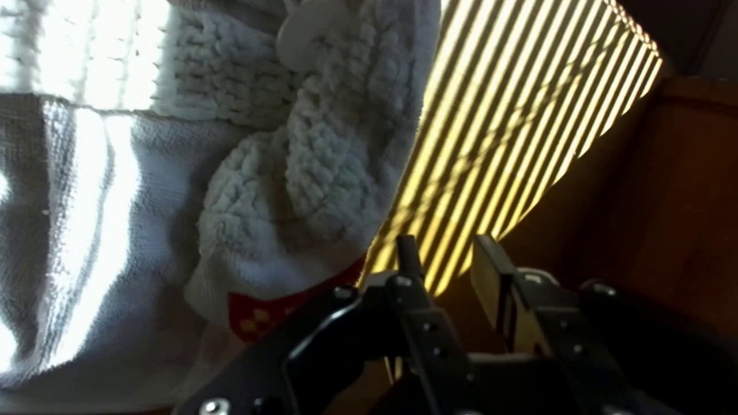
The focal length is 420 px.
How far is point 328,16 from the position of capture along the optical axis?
0.529 feet

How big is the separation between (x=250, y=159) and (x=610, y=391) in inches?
6.09

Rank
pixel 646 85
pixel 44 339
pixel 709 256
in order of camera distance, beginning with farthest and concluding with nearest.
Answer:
pixel 646 85
pixel 709 256
pixel 44 339

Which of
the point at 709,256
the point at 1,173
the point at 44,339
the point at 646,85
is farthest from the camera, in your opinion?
the point at 646,85

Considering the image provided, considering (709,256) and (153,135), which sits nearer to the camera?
(153,135)

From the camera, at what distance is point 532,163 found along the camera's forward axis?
318 millimetres

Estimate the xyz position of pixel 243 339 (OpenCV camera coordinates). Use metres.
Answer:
(-0.060, 0.060, 0.196)

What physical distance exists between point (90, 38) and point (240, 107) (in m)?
0.06

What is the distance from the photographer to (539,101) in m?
0.30

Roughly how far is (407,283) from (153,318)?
143 mm

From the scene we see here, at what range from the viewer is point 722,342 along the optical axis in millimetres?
98

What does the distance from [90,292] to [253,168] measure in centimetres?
8.8

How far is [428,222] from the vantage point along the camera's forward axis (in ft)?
0.94

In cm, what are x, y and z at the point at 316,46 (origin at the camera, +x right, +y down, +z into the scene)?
(-2.2, -6.6, 17.0)

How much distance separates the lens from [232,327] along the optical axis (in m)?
0.20

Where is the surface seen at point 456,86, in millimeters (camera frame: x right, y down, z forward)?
(52, -77, 263)

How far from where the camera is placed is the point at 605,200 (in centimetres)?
37.8

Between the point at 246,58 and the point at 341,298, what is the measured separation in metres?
0.12

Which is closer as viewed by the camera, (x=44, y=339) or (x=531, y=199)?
(x=44, y=339)

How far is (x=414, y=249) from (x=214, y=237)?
0.282ft

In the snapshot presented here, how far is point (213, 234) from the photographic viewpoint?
0.587 feet

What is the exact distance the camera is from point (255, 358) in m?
0.09

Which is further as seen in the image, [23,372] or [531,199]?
[531,199]
